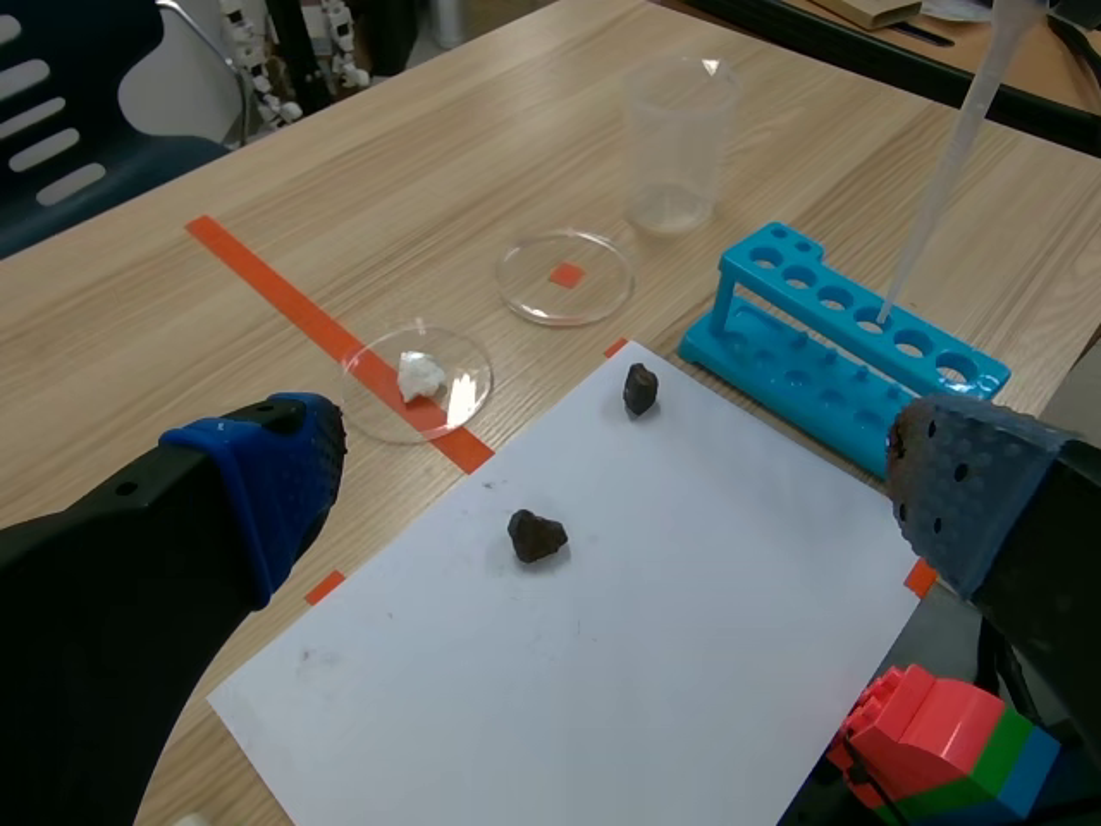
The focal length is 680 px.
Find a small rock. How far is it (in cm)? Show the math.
Location: (537, 537)
Endpoints: (527, 510), (546, 557)
Apparent size = sqrt((546 - 527)^2 + (557 - 510)^2) = 51 px
Actual size: about 2.5 cm
Depth = focal length * actual size / apparent size = 680 * 2.5 / 51 = 33.3 cm
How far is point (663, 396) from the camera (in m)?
0.398
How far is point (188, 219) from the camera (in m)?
0.509
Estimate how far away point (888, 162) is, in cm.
54.5
